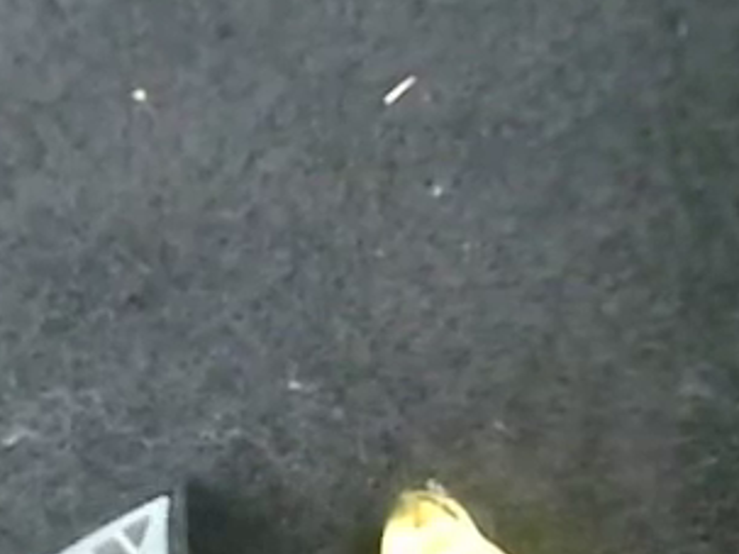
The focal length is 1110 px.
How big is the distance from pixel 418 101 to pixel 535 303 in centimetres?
2.3

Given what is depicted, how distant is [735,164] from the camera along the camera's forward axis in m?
0.111

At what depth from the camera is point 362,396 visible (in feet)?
0.368

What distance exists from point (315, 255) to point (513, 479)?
32 millimetres

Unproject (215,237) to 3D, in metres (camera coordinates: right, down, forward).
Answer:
(-0.015, -0.004, 0.107)

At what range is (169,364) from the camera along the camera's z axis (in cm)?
10.9

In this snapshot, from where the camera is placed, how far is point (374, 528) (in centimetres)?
11.6

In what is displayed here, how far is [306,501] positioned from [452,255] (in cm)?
3.0

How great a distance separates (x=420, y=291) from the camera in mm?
110

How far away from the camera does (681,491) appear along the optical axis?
118mm

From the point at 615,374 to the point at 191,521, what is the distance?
46 mm

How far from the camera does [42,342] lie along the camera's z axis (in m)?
0.107

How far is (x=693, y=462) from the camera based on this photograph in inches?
4.63

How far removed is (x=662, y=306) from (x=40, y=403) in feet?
0.205

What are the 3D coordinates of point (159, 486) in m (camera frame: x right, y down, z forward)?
(-0.022, 0.022, 0.112)

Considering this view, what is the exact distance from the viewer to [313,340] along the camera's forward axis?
110 mm

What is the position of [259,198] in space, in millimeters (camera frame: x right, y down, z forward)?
(-10, -7, 106)
